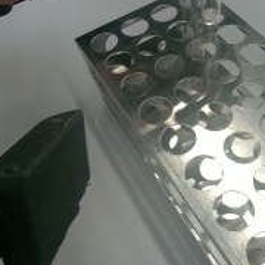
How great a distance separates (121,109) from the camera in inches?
7.43

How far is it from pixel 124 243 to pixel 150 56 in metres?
0.12

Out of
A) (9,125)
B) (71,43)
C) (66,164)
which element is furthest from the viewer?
(71,43)

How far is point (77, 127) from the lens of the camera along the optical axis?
9.2 cm

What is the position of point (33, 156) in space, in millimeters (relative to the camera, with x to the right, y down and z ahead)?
(-21, 5, 75)

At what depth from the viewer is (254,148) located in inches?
5.97

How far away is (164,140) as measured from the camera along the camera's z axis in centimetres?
16.6

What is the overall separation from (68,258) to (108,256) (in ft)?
0.09

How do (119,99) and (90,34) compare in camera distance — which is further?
(90,34)

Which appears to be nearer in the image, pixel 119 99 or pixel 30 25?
pixel 119 99

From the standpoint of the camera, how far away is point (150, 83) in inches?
7.44

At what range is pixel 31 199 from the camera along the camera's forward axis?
2.79 inches

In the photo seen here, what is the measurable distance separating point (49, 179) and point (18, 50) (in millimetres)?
296

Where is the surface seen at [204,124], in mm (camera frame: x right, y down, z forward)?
(38, -4, 165)

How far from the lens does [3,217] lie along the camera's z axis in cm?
7.2

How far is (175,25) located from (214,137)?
0.300 feet

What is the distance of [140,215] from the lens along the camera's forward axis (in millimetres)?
222
